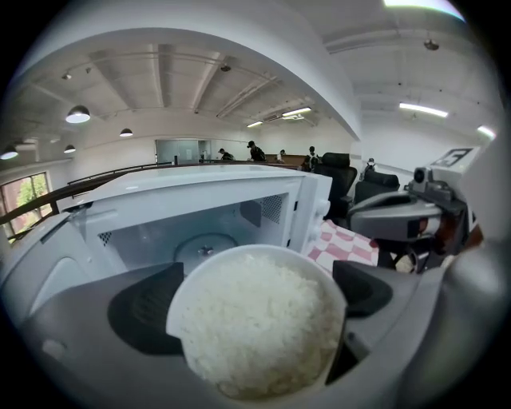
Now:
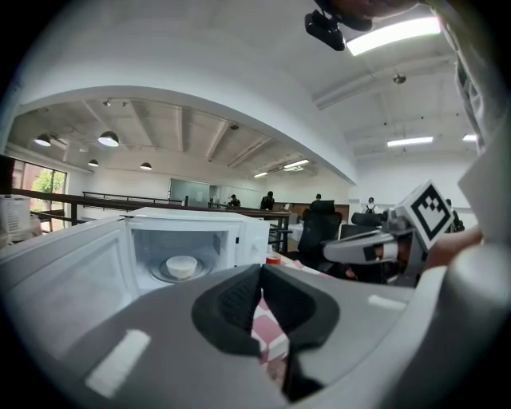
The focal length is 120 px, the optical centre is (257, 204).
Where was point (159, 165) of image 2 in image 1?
[140, 128]
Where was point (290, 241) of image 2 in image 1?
hidden
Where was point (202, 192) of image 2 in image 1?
[191, 149]
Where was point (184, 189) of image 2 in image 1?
[172, 149]
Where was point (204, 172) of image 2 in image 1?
[191, 127]
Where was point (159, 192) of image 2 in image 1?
[145, 158]
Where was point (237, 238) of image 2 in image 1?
[296, 202]
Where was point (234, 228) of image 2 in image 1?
[294, 188]
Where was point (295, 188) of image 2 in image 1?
[292, 138]
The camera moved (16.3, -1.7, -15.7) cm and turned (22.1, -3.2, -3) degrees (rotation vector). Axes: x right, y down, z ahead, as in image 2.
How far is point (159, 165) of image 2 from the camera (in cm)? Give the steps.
In image 1: (140, 128)
Lens distortion: too large to triangulate
Estimated depth ≈ 412.5 cm
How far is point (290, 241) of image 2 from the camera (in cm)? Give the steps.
In image 1: hidden, so can't triangulate
Estimated depth ≈ 183.4 cm
